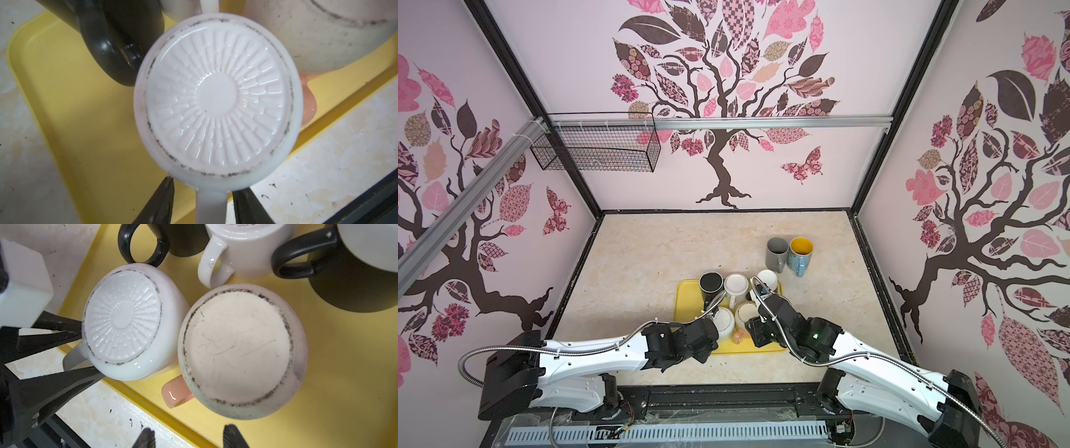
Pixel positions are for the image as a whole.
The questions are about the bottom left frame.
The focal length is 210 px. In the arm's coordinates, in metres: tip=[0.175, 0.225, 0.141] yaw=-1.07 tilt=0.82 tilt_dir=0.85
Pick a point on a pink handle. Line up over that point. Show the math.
Pink handle: at (177, 392)
Spot straight below the gripper: (229, 407)
Error right in the picture ~ -0.033 m
Error up in the picture ~ 0.016 m
Picture right, in the arm's axes = (cos(yaw), sin(yaw)) = (cos(-1.07), sin(-1.07)) = (0.480, -0.877)
Picture up, in the arm's axes = (-sin(yaw), cos(yaw)) = (0.877, 0.480)
Move = error right * picture right + error up * picture up = -0.033 * (0.480, -0.877) + 0.016 * (0.877, 0.480) = (-0.002, 0.037) m
New position = tip + move = (0.175, 0.225) + (-0.002, 0.037) = (0.173, 0.262) m
Distance to move = sqrt((-0.002)**2 + 0.037**2) = 0.037 m
Lined up before moving (within 0.02 m)? 0.037 >= 0.02, so no
